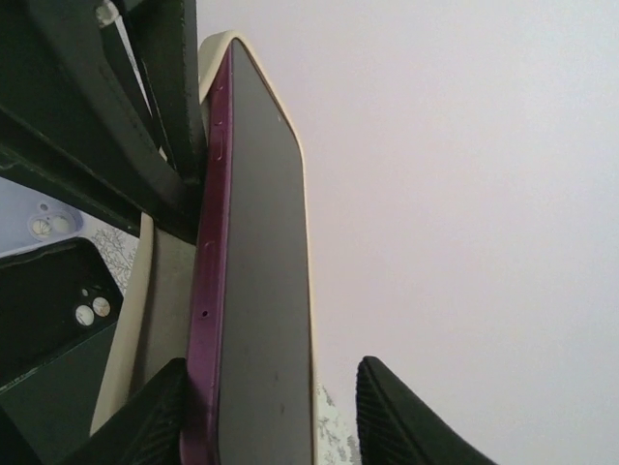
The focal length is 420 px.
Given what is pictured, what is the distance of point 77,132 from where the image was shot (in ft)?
0.238

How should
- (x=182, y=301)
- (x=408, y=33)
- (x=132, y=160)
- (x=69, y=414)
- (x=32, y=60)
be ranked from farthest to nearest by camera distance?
(x=408, y=33)
(x=69, y=414)
(x=182, y=301)
(x=132, y=160)
(x=32, y=60)

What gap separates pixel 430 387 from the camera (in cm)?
51.7

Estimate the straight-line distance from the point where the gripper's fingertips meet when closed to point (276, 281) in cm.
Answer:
3.6

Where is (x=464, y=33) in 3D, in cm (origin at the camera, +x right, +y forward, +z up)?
(13.8, 38.5, 17.8)

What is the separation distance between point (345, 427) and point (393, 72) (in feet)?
1.489

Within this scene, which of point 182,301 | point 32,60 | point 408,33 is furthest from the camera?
point 408,33

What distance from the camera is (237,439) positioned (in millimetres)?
81

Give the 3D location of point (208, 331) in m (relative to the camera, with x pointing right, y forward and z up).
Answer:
(-0.021, 0.085, -0.021)

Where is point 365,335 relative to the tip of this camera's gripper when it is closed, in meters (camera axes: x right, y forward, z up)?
(0.074, 0.427, -0.093)

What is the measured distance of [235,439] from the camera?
8.1cm

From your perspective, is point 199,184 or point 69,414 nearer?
point 199,184

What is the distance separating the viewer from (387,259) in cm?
48.1

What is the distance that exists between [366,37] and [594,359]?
1.300 feet

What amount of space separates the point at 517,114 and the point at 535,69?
0.128ft

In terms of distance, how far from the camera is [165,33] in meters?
0.100

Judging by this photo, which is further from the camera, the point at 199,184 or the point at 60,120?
the point at 199,184

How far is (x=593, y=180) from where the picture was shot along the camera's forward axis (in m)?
0.393

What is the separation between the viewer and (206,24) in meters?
0.458

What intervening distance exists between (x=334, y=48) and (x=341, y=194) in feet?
0.494

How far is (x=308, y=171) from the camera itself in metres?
0.474

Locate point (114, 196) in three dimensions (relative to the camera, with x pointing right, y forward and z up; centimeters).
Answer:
(-4.9, 10.0, 0.9)

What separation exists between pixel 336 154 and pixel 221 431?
15.91 inches

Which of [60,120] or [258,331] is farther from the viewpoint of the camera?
[258,331]

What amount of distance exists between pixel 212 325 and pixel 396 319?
441 millimetres

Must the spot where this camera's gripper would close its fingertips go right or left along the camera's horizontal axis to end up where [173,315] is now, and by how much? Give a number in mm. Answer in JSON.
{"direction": "left", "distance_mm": 27}

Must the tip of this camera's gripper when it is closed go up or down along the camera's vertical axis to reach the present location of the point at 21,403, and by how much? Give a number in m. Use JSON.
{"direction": "down", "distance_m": 0.074}
